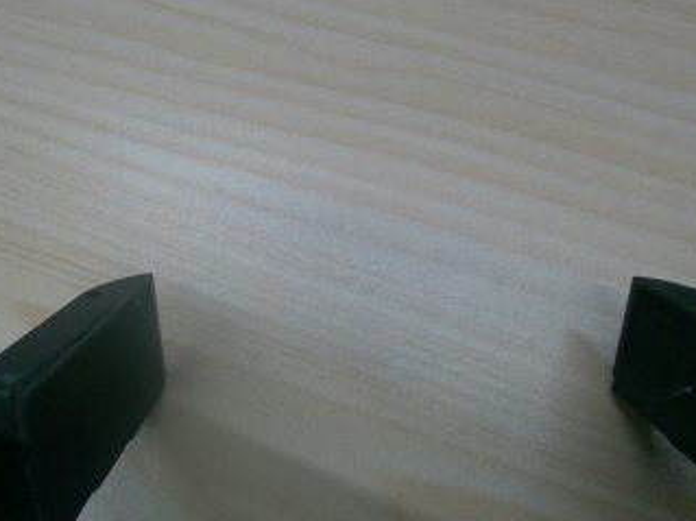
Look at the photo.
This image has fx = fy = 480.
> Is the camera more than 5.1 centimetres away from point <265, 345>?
yep
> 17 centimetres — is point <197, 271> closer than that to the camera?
yep
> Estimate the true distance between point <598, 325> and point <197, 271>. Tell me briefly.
approx 9.4 centimetres
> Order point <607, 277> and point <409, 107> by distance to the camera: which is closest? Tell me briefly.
Looks like point <607, 277>.
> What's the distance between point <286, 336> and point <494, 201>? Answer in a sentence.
My estimate is 6.2 centimetres.
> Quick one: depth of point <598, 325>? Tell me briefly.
10.8 centimetres from the camera.
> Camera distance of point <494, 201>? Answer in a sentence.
Point <494, 201> sits about 12.1 centimetres away.
